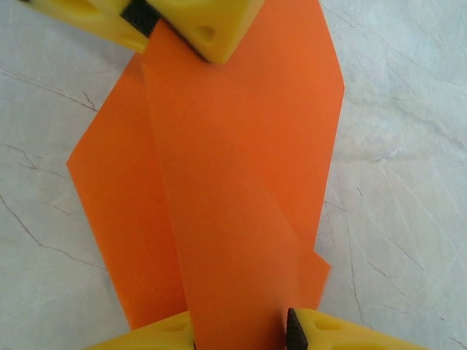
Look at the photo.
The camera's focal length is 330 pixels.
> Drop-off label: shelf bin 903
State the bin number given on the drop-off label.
The drop-off label gives bin number 903.
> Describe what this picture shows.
A folded orange sheet-like item lies on a pale, veined marble-like surface, with yellow gripper parts at the top and bottom edges of the view.
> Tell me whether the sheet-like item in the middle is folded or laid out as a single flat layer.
It is folded, with its layers overlapping.
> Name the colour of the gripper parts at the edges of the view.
Yellow with some black
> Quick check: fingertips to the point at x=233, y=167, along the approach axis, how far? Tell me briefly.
Something like 1.2 cm.
